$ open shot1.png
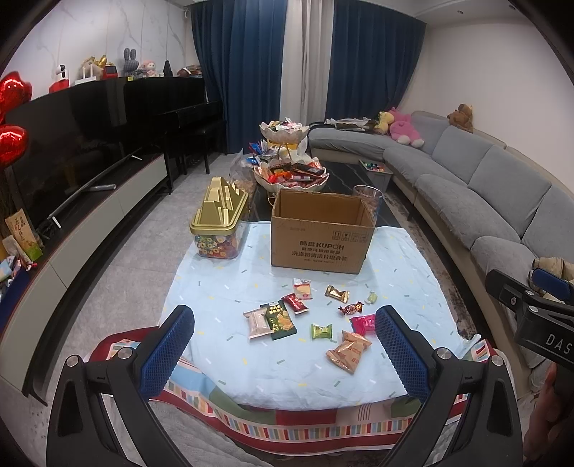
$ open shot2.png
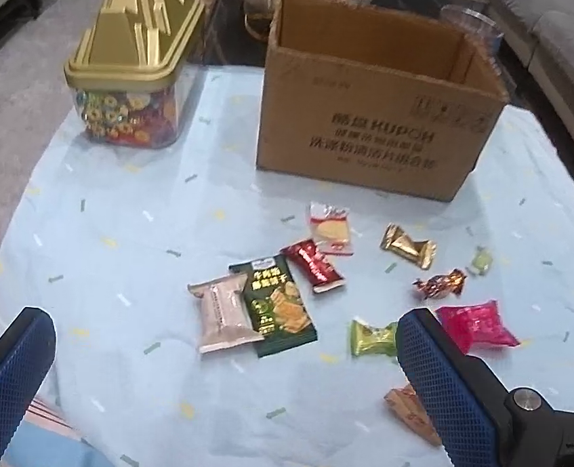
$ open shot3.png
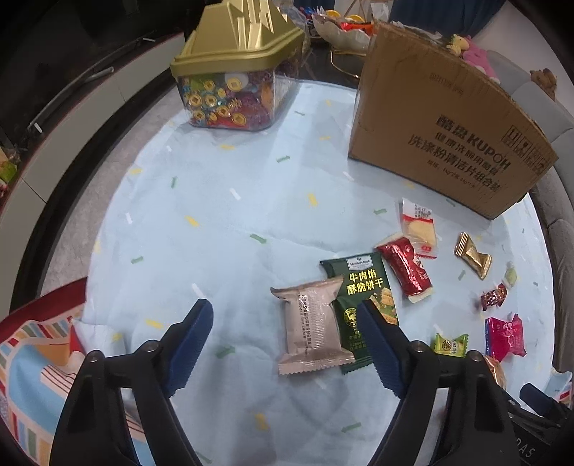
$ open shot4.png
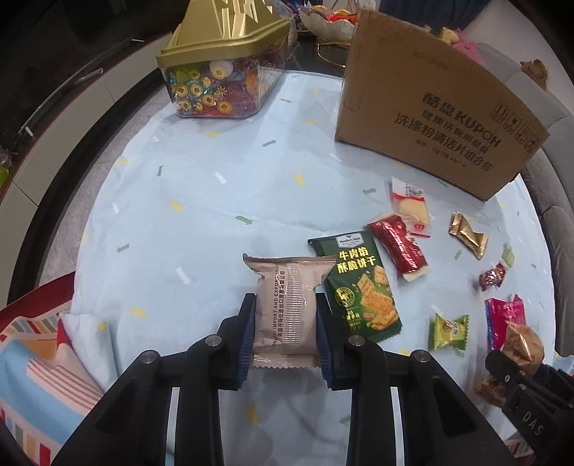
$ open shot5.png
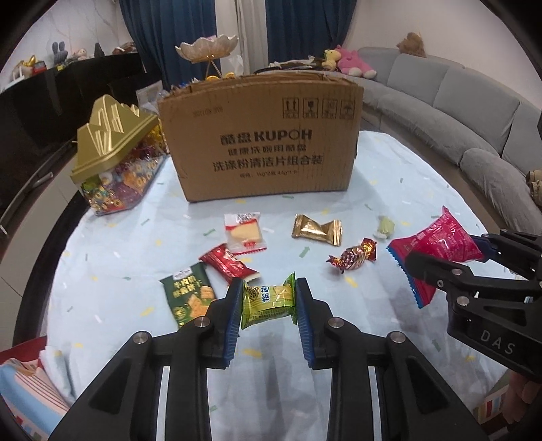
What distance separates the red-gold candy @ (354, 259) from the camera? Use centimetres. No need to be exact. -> 19 cm
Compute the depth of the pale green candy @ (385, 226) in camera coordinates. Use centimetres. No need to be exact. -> 22 cm
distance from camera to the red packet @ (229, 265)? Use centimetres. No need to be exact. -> 19 cm
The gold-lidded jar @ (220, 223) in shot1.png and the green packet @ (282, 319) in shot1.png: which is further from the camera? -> the gold-lidded jar
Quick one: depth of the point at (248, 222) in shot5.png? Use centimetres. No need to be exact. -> 24 cm
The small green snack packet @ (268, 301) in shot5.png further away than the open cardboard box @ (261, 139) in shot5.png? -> no
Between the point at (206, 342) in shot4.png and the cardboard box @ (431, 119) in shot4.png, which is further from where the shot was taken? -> the cardboard box @ (431, 119) in shot4.png
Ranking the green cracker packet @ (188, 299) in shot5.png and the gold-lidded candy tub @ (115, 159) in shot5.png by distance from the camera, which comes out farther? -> the gold-lidded candy tub
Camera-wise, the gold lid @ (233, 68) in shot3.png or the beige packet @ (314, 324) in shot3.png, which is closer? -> the beige packet
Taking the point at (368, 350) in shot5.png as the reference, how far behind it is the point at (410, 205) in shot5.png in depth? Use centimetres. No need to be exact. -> 20 cm
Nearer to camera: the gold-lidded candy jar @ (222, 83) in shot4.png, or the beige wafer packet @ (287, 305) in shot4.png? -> the beige wafer packet
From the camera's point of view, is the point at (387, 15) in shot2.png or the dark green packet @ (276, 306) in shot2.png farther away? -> the point at (387, 15) in shot2.png
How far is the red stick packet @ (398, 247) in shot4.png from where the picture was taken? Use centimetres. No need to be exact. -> 16 cm
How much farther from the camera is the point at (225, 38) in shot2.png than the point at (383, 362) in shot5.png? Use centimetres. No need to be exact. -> 57 cm
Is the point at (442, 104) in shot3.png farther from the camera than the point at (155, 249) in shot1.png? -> no
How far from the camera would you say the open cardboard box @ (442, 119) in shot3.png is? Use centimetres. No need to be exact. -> 14 cm
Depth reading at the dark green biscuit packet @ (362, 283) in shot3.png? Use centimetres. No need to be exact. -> 16 cm
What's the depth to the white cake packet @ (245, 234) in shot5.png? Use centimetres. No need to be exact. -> 23 cm
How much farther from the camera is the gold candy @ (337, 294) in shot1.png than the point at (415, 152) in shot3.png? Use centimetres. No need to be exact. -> 32 cm
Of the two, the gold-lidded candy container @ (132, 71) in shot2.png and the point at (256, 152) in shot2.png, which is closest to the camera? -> the gold-lidded candy container @ (132, 71) in shot2.png
